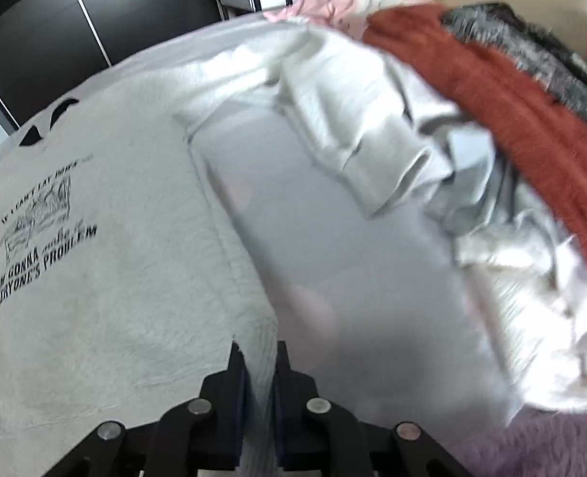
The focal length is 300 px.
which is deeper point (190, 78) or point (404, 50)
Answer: point (190, 78)
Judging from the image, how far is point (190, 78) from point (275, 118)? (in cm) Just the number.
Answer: 16.8
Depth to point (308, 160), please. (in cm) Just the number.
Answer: 33.0
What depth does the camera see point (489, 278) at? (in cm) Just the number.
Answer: 21.8
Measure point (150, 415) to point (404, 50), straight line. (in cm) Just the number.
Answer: 44.1
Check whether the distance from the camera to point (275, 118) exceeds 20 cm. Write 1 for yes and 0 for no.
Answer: 1
